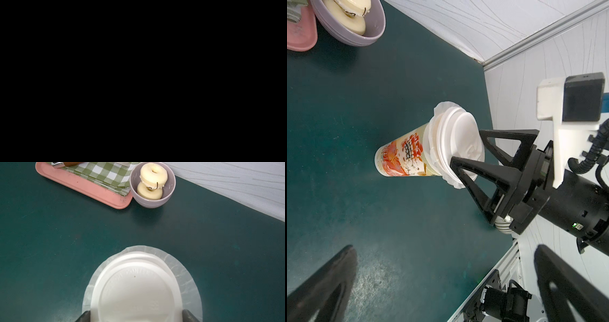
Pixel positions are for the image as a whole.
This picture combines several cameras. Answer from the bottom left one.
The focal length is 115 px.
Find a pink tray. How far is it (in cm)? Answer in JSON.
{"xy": [91, 190], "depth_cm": 35.7}
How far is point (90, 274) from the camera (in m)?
0.299
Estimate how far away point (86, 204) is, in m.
0.349
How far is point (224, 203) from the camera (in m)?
0.369
